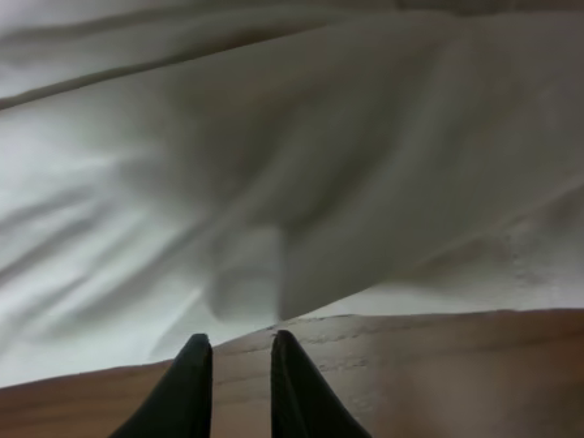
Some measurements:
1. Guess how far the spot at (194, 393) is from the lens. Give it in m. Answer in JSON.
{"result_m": 0.07}
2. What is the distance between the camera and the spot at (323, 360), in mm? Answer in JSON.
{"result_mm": 137}
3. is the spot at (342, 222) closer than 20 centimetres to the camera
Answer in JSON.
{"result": true}
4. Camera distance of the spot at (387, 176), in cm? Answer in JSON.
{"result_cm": 11}
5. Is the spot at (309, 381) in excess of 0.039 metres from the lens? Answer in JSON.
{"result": true}
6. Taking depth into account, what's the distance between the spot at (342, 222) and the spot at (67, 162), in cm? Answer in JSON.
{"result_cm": 8}
